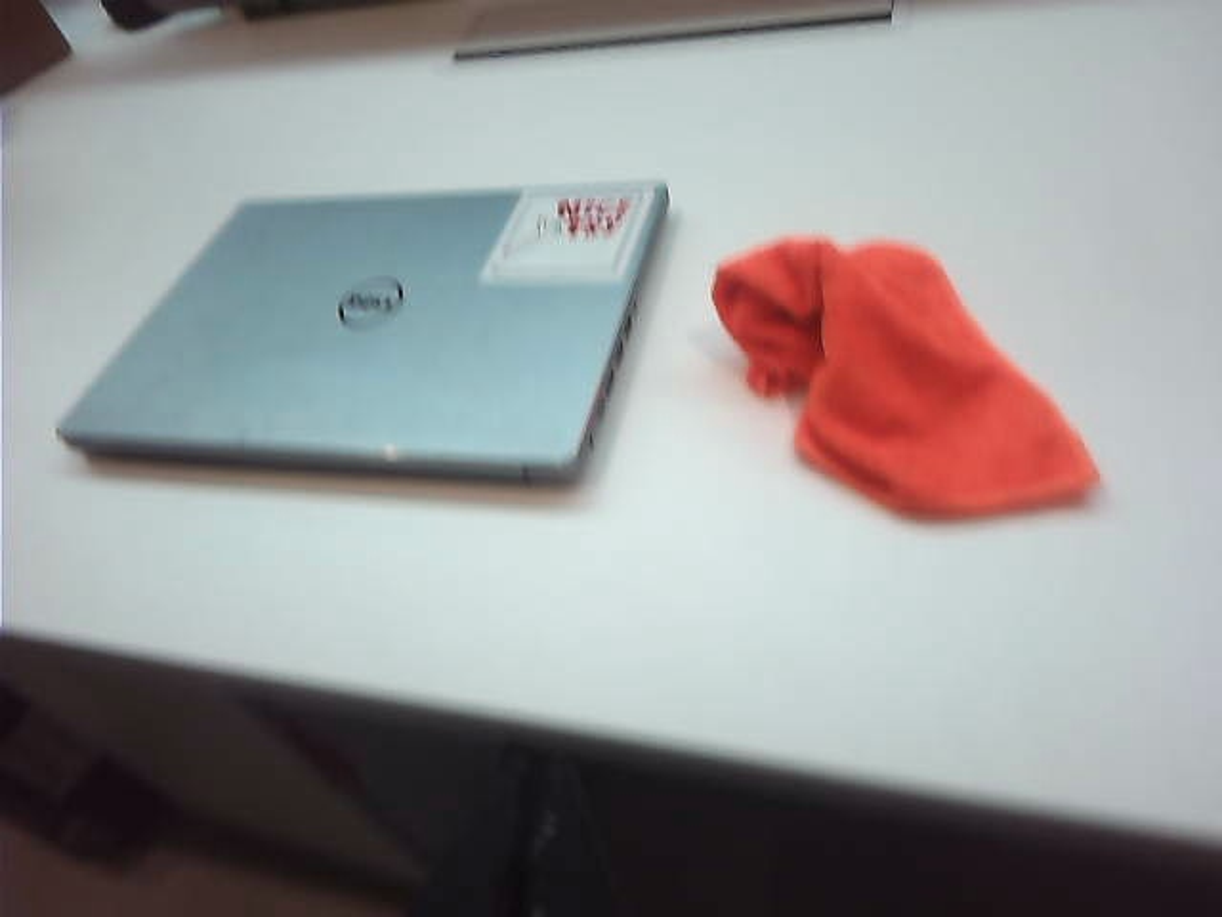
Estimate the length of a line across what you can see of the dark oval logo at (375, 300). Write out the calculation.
Real size ≈ 4.2 cm
Endpoints: (339, 318), (402, 287)
Size in the image = √((402 - 339)² + (318 - 287)²) = 70 px
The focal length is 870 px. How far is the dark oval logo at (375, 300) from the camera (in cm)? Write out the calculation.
Distance from the camera = focal length · real size / size in the image = 870 · 4.2 / 70 = 52.2 cm
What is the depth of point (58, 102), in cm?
90.1
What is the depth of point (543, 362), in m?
0.455
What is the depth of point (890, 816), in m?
0.321
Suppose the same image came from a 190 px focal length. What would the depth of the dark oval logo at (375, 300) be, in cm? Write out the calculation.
Distance from the camera = focal length · real size / size in the image = 190 · 4.2 / 70 = 11.4 cm
